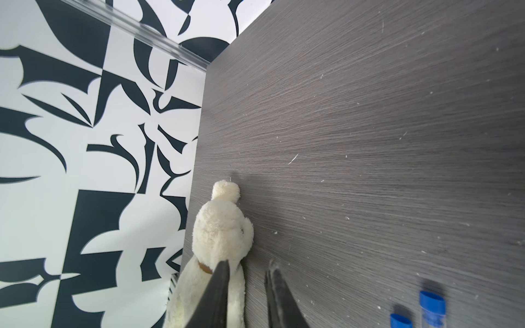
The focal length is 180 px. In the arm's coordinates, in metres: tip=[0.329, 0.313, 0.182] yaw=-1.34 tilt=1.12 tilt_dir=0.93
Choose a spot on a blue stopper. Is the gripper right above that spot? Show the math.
Blue stopper: pixel (431, 301)
Spot straight below the gripper: (254, 270)
Gap right in the picture: about 0.031 m
Gap up in the picture: about -0.034 m
Picture right, in the arm's axes = (cos(yaw), sin(yaw)) = (cos(-1.34), sin(-1.34)) = (0.229, -0.973)
Picture up, in the arm's axes = (-sin(yaw), cos(yaw)) = (0.973, 0.229)
Move = gap right * picture right + gap up * picture up = 0.031 * (0.229, -0.973) + (-0.034) * (0.973, 0.229) = (-0.026, -0.038) m
Target = tip + move = (0.329, 0.313) + (-0.026, -0.038) = (0.303, 0.275) m
Distance to move = sqrt((-0.026)^2 + (-0.038)^2) = 0.046 m
Lined up (within 0.02 m)? 0.046 >= 0.02, so no
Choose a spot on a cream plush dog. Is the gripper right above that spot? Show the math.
Cream plush dog: pixel (223, 230)
Spot straight below the gripper: (254, 270)
Gap right in the picture: about -0.178 m
Gap up in the picture: about 0.013 m
Picture right, in the arm's axes = (cos(yaw), sin(yaw)) = (cos(-1.34), sin(-1.34)) = (0.229, -0.973)
Picture up, in the arm's axes = (-sin(yaw), cos(yaw)) = (0.973, 0.229)
Move = gap right * picture right + gap up * picture up = -0.178 * (0.229, -0.973) + 0.013 * (0.973, 0.229) = (-0.028, 0.176) m
Target = tip + move = (0.329, 0.313) + (-0.028, 0.176) = (0.301, 0.489) m
Distance to move = sqrt((-0.028)^2 + 0.176^2) = 0.178 m
Lined up (within 0.02 m)? 0.178 >= 0.02, so no
